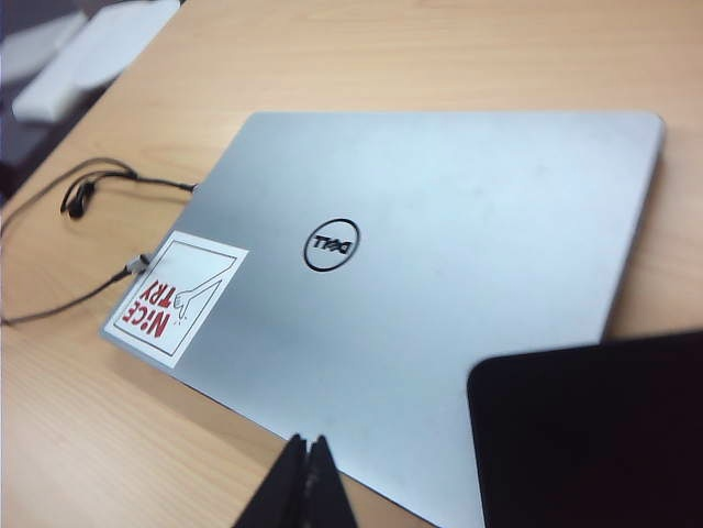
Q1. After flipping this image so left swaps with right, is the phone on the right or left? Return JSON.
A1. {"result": "left"}

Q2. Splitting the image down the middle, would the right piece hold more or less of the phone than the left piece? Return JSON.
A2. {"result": "more"}

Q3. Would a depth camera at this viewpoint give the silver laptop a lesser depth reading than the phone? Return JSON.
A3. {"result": "no"}

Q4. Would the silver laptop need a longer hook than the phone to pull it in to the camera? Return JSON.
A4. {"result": "yes"}

